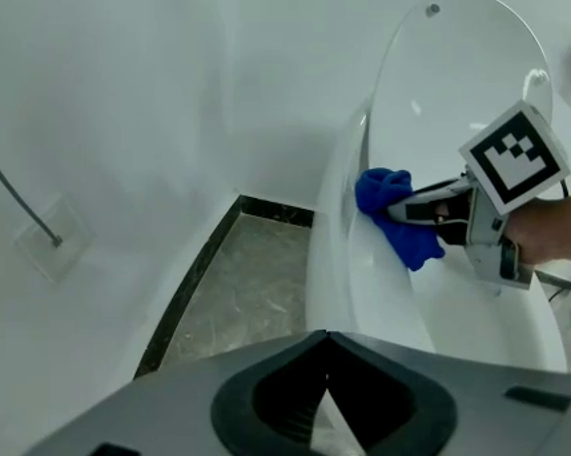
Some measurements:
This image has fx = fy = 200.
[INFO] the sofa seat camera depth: sofa seat not visible
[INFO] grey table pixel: not in frame
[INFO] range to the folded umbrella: folded umbrella not found
